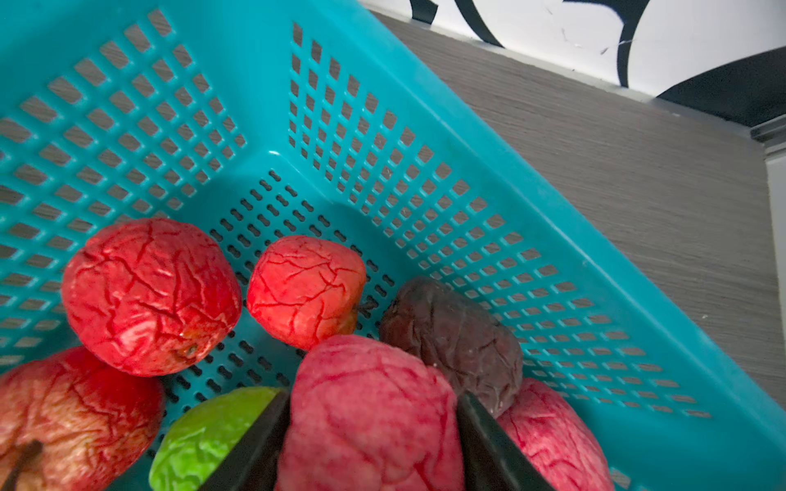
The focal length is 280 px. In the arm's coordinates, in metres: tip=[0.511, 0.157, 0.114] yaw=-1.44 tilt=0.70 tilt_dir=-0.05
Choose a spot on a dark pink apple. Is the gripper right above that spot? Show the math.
Dark pink apple: at (369, 433)
Spot straight below the gripper: (383, 404)
Error right in the image ~ -0.007 m
Error up in the image ~ 0.000 m
Image right, in the arm's axes = (cos(yaw), sin(yaw)) = (cos(-1.44), sin(-1.44)) = (0.130, -0.991)
Image up, in the arm's axes = (-sin(yaw), cos(yaw)) = (0.991, 0.130)
Move = error right * image right + error up * image up = -0.007 * (0.130, -0.991) + 0.000 * (0.991, 0.130) = (-0.001, 0.007) m
Target = tip + move = (0.511, 0.157) + (-0.001, 0.007) = (0.510, 0.164) m
Distance to move = sqrt((-0.001)**2 + 0.007**2) = 0.007 m
Lined up (within 0.02 m)? 0.007 < 0.02, so yes
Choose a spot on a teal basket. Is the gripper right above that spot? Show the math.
Teal basket: at (255, 85)
Spot straight below the gripper: (383, 404)
Error right in the image ~ -0.066 m
Error up in the image ~ 0.141 m
Image right, in the arm's axes = (cos(yaw), sin(yaw)) = (cos(-1.44), sin(-1.44)) = (0.130, -0.991)
Image up, in the arm's axes = (-sin(yaw), cos(yaw)) = (0.991, 0.130)
Move = error right * image right + error up * image up = -0.066 * (0.130, -0.991) + 0.141 * (0.991, 0.130) = (0.131, 0.084) m
Target = tip + move = (0.511, 0.157) + (0.131, 0.084) = (0.642, 0.241) m
Distance to move = sqrt(0.131**2 + 0.084**2) = 0.156 m
Lined up (within 0.02 m)? 0.156 >= 0.02, so no
